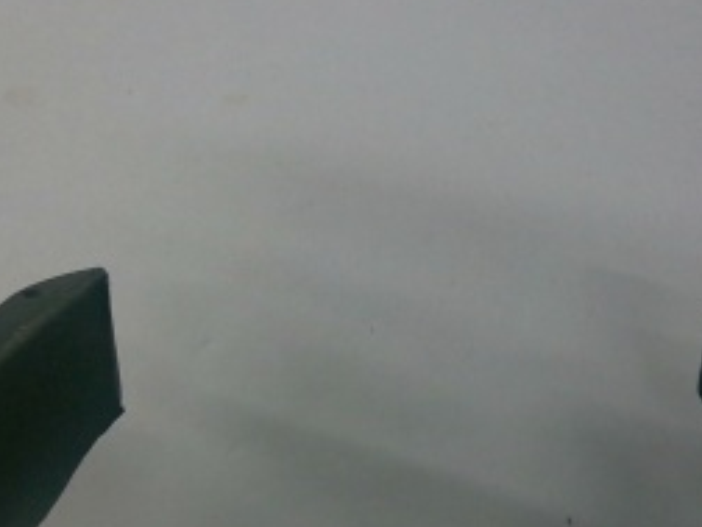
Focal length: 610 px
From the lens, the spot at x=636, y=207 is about 14 cm away.
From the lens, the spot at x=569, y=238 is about 13 cm away.
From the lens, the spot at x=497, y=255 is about 13 cm away.
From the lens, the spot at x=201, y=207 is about 14 cm away.
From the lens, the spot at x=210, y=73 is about 16 cm away.
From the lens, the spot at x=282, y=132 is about 15 cm away.
